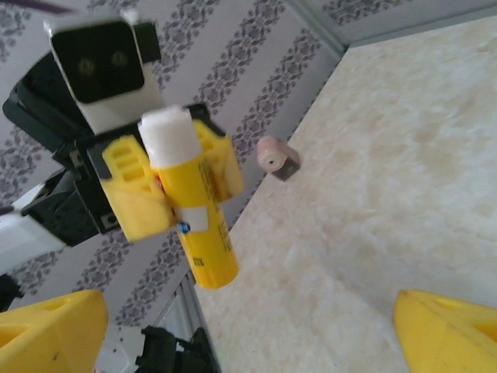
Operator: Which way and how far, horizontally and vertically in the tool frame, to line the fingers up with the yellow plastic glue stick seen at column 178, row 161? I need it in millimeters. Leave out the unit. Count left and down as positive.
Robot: +30, -26
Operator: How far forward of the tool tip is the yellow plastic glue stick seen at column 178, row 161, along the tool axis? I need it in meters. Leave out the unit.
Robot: 0.056
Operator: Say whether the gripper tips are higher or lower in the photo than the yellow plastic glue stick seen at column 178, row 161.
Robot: lower
